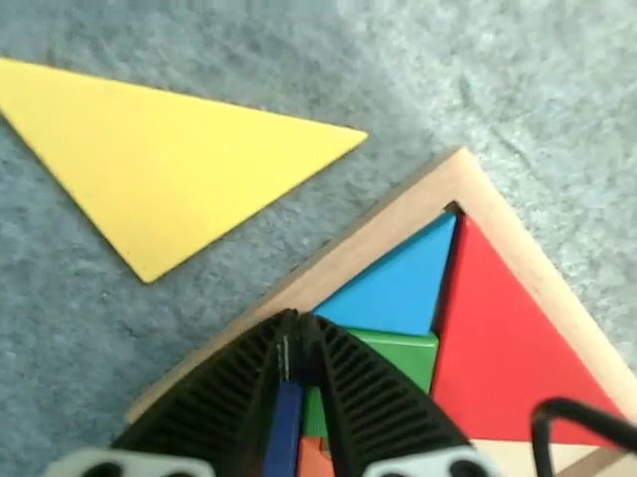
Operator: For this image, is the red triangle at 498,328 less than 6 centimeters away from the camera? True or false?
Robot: false
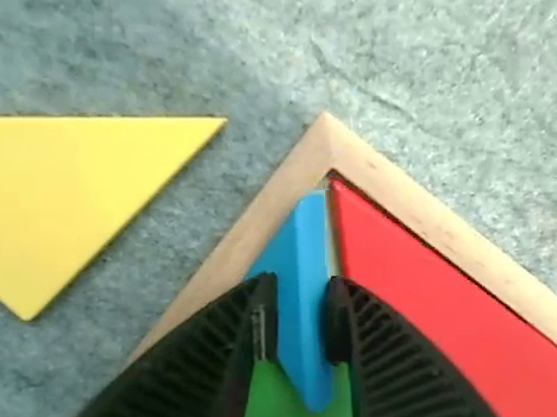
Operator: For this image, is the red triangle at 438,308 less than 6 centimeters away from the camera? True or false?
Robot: false
